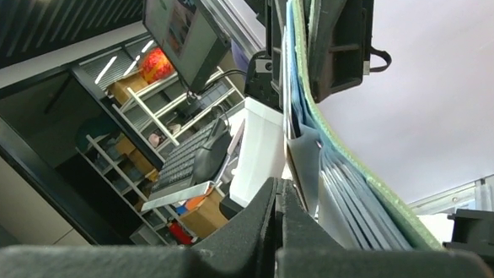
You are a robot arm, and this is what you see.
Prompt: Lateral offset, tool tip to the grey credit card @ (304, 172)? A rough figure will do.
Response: right: 1 cm

